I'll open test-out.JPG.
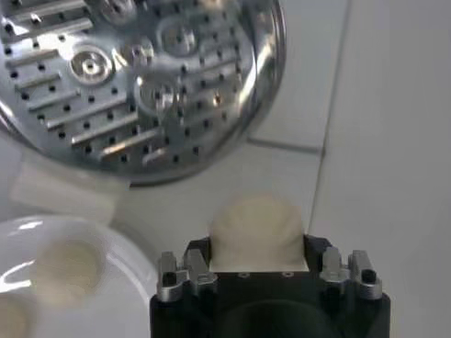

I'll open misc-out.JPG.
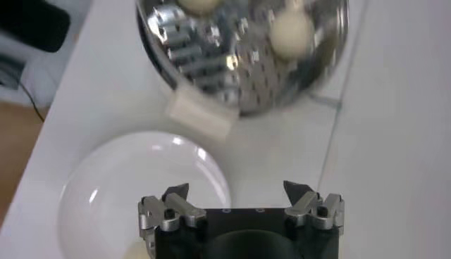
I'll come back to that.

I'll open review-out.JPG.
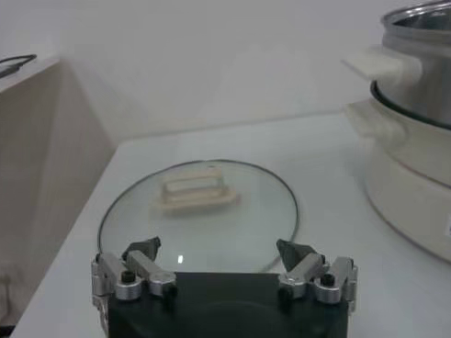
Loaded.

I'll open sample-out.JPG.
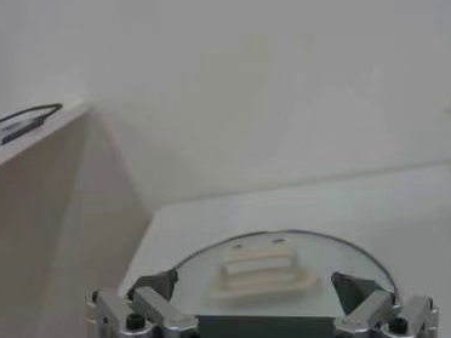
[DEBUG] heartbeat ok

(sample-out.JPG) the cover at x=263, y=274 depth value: 40.6 centimetres.
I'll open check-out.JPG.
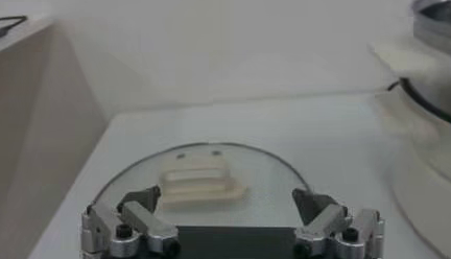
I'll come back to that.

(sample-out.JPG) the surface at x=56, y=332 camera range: 85.7 centimetres.
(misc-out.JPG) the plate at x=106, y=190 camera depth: 42.7 centimetres.
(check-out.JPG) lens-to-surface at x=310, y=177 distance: 46.1 centimetres.
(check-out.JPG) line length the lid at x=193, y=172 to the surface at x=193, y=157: 11.5 centimetres.
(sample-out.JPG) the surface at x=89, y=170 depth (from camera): 71.5 centimetres.
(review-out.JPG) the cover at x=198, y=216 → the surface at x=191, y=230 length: 2.7 centimetres.
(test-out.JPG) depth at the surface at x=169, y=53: 35.0 centimetres.
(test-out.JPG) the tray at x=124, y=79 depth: 33.4 centimetres.
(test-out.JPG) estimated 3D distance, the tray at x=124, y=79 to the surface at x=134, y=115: 4.0 centimetres.
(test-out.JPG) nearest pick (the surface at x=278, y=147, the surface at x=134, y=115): The surface at x=134, y=115.
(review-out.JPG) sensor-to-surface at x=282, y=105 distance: 64.8 centimetres.
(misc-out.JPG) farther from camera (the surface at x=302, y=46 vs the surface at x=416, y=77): The surface at x=416, y=77.
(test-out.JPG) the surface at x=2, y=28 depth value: 30.7 centimetres.
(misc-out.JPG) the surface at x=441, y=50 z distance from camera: 66.3 centimetres.
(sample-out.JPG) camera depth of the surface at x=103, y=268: 78.4 centimetres.
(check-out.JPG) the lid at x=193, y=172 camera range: 40.1 centimetres.
